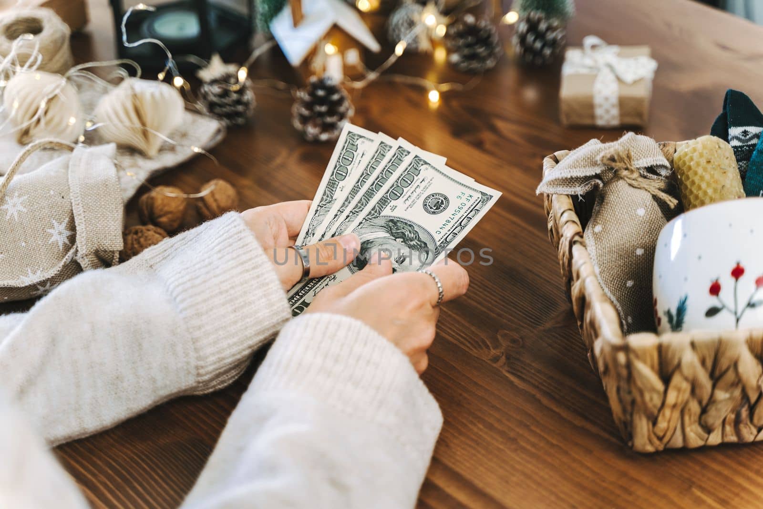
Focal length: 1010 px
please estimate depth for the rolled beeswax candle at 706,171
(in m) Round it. approximately 0.67 m
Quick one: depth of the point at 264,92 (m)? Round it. approximately 0.91 m
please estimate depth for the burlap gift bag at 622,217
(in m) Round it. approximately 0.66 m
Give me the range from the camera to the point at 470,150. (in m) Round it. approximately 0.84 m
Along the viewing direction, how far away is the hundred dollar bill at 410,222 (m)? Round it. approximately 0.73 m
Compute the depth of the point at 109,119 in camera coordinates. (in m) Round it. approximately 0.80 m
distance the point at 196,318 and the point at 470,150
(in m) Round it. approximately 0.31 m
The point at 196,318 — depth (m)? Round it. approximately 0.63 m
